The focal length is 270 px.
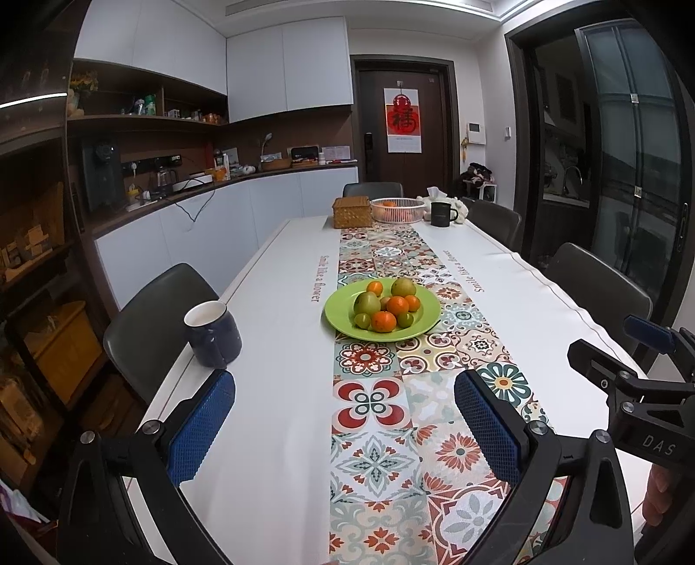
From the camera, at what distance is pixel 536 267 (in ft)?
6.108

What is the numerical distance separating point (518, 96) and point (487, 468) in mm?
2248

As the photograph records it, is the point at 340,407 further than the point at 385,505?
Yes

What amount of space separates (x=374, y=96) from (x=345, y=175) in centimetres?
95.0

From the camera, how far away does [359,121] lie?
1.969 meters

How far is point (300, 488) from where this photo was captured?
0.226m

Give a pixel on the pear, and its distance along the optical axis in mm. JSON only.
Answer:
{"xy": [403, 286], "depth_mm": 505}

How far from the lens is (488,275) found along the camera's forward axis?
0.623 m

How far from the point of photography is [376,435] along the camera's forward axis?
0.283 m

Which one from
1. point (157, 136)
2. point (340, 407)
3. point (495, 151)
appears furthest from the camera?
point (495, 151)

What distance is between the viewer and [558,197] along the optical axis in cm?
168.2

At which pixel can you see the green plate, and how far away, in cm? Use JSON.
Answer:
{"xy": [416, 330], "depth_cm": 42.6}

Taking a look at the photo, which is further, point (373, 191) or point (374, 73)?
point (374, 73)

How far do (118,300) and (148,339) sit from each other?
0.534 meters

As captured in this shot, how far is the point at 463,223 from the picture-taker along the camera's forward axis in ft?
3.541

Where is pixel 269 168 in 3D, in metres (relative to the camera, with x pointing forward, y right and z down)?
(1.991, -0.624, -1.058)

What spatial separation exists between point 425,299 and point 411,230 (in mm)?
558

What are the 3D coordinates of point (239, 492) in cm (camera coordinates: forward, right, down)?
(21.6, -11.4, 21.4)

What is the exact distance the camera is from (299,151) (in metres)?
2.023
